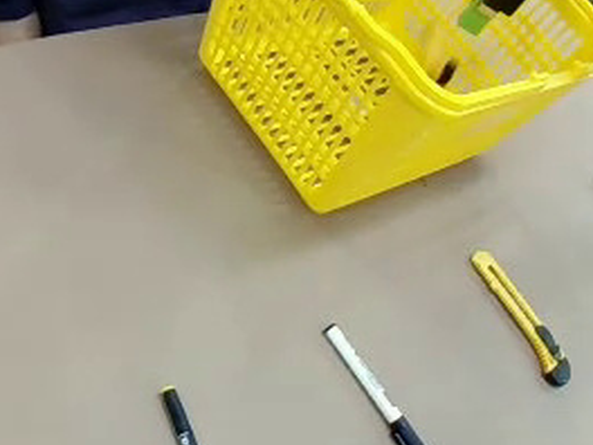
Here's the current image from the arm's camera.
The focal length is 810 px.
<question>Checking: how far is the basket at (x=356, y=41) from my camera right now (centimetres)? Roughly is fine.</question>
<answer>56 cm</answer>
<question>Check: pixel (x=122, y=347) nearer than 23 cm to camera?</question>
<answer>no</answer>
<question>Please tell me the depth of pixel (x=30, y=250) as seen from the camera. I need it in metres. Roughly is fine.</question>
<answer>0.54 m</answer>
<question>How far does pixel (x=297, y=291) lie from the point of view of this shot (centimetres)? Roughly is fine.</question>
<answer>63 cm</answer>
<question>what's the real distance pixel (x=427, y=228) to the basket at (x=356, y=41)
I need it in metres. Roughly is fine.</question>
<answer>0.24 m</answer>
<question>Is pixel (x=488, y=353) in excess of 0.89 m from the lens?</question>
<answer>no</answer>
